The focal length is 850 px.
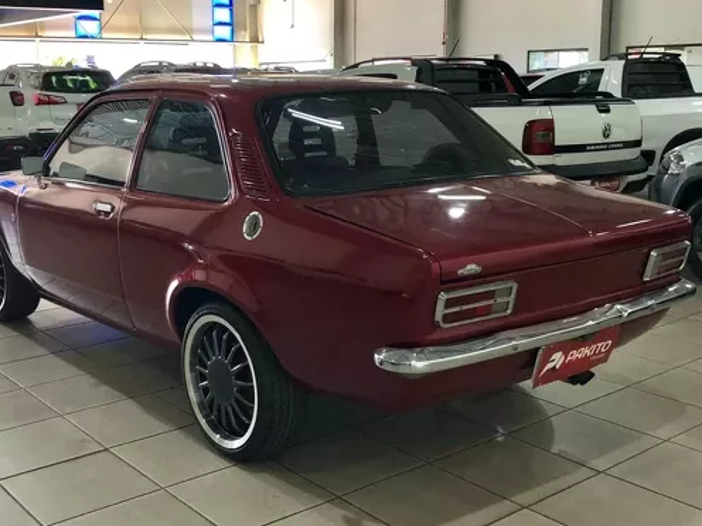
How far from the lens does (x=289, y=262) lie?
315 centimetres

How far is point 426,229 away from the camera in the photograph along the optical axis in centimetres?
307

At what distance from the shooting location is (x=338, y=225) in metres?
3.11

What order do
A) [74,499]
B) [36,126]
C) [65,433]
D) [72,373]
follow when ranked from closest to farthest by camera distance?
[74,499] → [65,433] → [72,373] → [36,126]

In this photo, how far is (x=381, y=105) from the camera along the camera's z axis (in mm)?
4102

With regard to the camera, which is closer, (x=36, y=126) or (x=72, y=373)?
(x=72, y=373)

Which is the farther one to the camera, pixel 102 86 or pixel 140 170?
pixel 102 86

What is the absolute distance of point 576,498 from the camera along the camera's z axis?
340cm

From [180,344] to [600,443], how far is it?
193 cm

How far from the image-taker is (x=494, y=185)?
3761 mm

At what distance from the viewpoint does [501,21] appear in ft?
79.0

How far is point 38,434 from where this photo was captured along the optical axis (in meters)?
3.92

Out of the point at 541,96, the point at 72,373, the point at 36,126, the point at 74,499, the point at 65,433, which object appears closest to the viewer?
the point at 74,499

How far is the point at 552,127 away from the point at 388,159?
3.47m

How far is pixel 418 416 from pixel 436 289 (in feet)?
4.78

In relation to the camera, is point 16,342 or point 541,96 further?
point 541,96

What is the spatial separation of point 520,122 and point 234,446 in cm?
426

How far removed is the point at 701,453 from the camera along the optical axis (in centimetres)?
383

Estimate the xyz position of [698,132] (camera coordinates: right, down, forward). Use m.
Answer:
(3.74, -1.42, 9.40)

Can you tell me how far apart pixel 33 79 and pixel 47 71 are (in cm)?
26

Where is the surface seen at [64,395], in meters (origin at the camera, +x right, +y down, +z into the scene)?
(-1.50, 0.69, 4.42)

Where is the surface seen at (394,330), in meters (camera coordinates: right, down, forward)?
(0.14, 0.23, 2.90)

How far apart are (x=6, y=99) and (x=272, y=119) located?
9.04 meters
